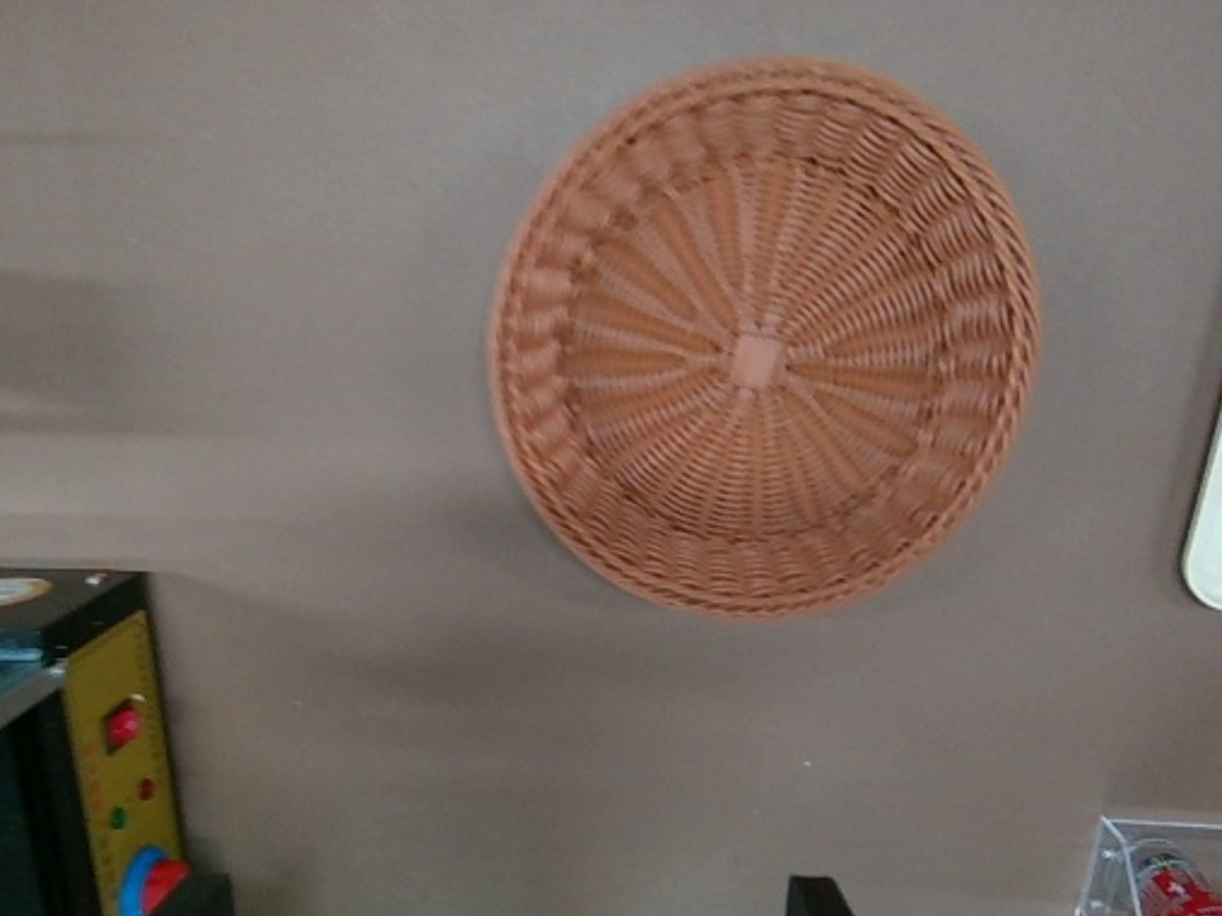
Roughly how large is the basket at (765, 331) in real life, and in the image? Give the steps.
Real size ~ 29.4 cm
Edges: (564, 539), (966, 137)
Size in the image = sqrt((966 - 564)**2 + (539 - 137)**2) = 569 px
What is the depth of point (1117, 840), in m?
0.631
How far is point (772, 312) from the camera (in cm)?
53.9
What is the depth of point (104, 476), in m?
0.602
